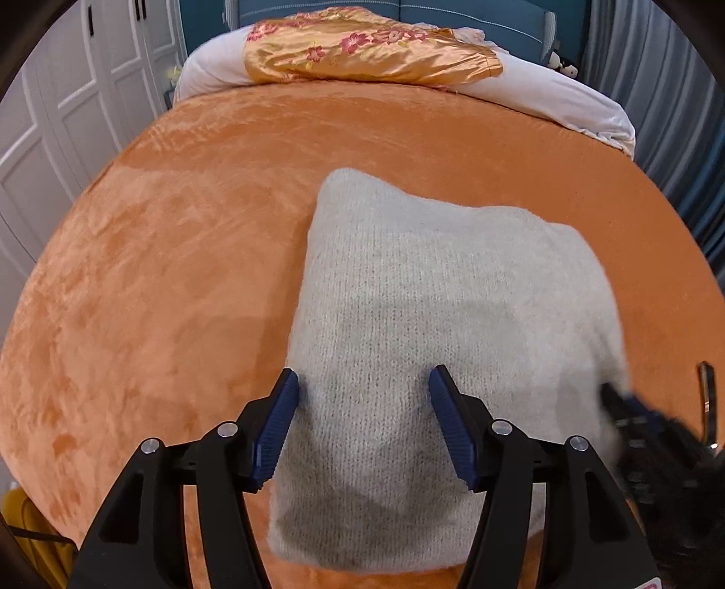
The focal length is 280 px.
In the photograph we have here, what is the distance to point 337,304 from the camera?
142mm

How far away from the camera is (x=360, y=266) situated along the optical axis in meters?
0.153

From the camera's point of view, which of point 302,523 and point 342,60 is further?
point 342,60

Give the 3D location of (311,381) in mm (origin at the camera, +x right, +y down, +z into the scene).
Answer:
(-24, 36, 124)

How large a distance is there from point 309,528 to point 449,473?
0.208 feet

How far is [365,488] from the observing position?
0.098 meters

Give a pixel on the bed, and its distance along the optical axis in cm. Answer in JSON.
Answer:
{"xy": [181, 271], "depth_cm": 23.4}

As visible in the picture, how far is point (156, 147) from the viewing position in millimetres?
409

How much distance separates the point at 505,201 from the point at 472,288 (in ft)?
0.690

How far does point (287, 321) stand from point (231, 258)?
9.4 centimetres

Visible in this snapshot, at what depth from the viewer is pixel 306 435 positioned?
11.2cm

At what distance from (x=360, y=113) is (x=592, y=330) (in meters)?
0.497

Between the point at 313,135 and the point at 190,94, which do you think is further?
the point at 190,94

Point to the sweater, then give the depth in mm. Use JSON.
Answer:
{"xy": [434, 317], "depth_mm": 139}

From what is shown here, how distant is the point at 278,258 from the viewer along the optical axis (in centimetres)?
24.3

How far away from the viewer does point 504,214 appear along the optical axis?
198mm

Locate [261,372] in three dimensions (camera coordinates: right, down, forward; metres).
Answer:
(-0.073, 0.050, 0.186)

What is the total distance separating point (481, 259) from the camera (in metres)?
0.164

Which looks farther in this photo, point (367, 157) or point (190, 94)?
point (190, 94)
